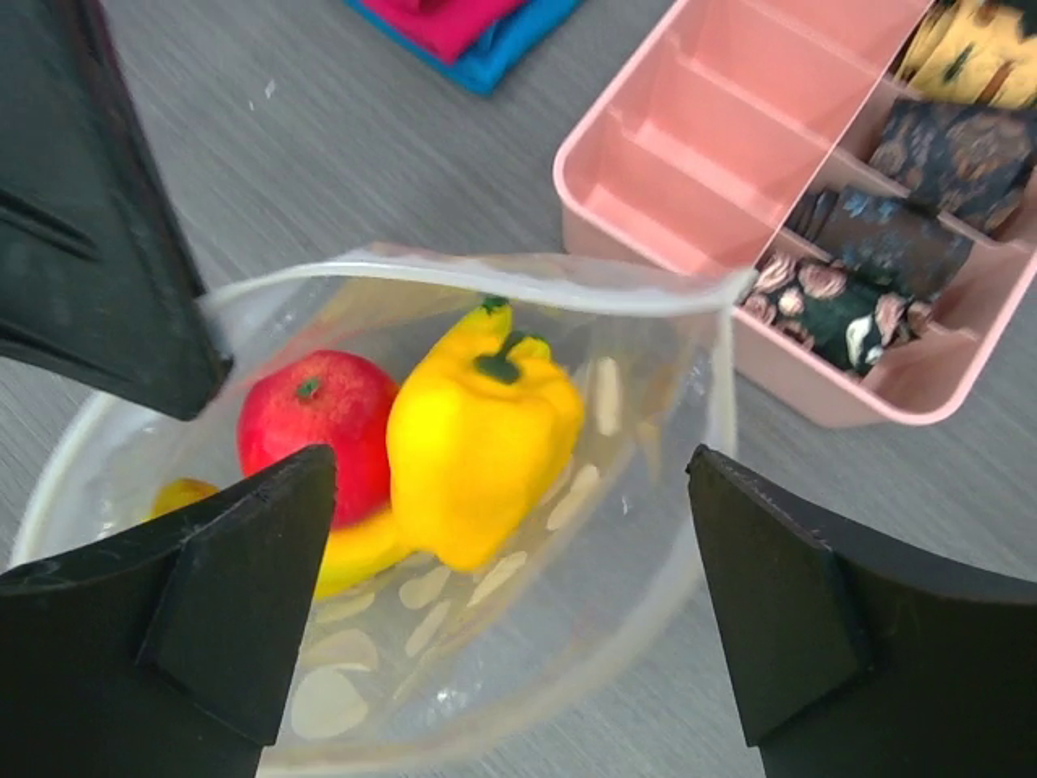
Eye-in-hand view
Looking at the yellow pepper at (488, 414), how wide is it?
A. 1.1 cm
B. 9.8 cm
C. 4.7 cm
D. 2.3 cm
B.
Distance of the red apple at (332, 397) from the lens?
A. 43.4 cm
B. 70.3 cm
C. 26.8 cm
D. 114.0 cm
C.
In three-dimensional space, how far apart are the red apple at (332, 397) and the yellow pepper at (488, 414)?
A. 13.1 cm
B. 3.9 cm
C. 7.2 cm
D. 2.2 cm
C.
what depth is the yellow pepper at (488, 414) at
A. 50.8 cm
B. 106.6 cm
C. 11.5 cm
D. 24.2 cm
D.
